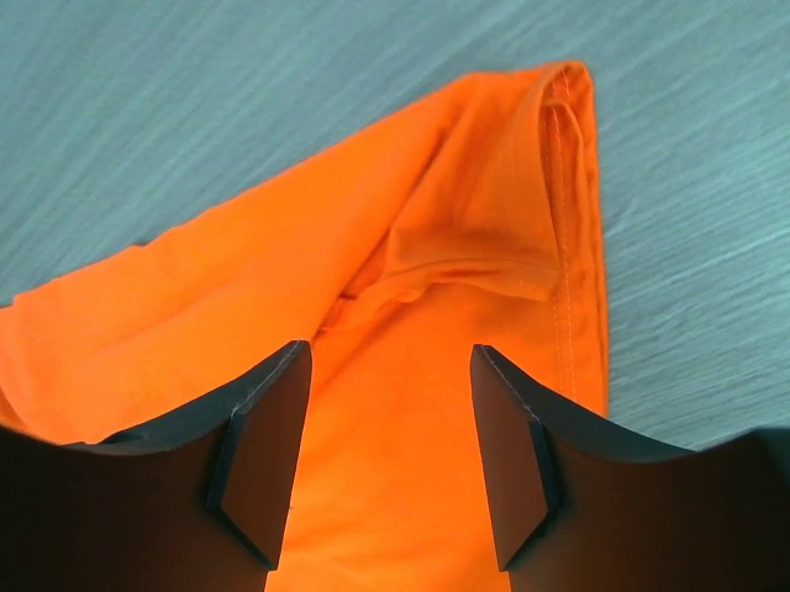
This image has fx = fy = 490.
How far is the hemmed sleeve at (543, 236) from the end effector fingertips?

About 96 millimetres.

